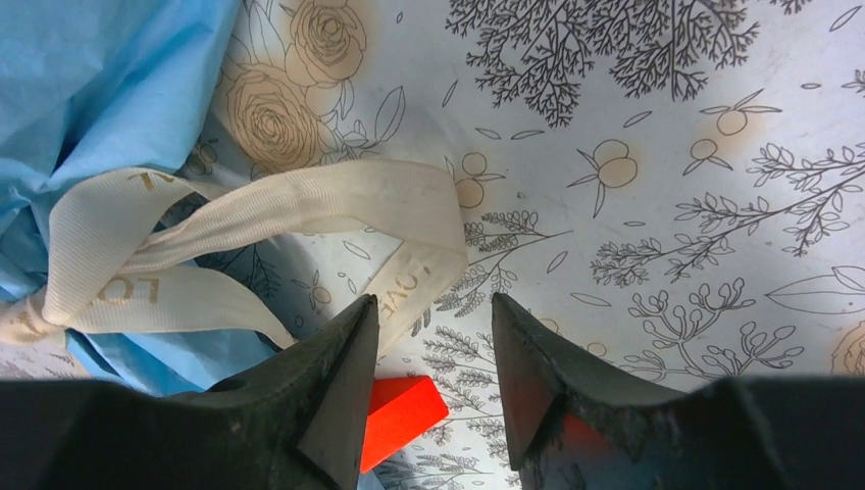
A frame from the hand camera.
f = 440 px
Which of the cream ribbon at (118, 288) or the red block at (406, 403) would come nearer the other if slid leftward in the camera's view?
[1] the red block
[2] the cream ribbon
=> 1
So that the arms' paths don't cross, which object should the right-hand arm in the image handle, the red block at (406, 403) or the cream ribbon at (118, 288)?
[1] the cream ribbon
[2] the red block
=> 2
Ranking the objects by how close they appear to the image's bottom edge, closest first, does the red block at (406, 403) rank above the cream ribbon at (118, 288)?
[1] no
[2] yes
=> 2
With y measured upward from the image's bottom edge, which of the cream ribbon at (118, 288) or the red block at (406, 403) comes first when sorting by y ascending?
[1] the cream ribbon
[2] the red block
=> 2
